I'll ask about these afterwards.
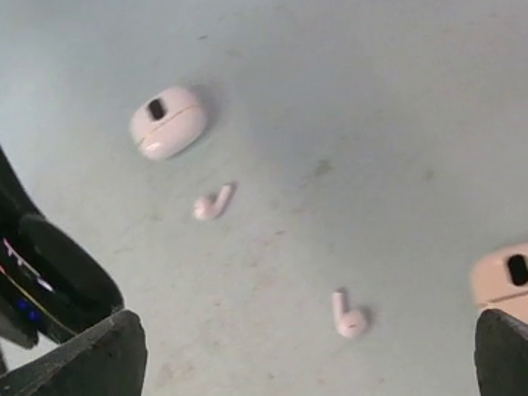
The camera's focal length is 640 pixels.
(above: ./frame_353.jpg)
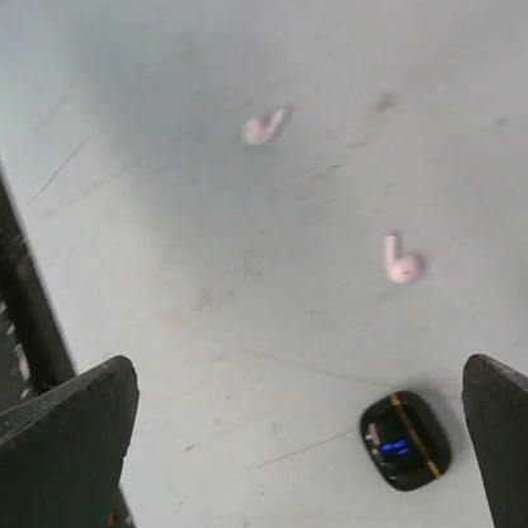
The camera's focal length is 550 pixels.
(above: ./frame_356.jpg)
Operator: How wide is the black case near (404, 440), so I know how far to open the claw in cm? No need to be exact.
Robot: Best guess: 4 centimeters.
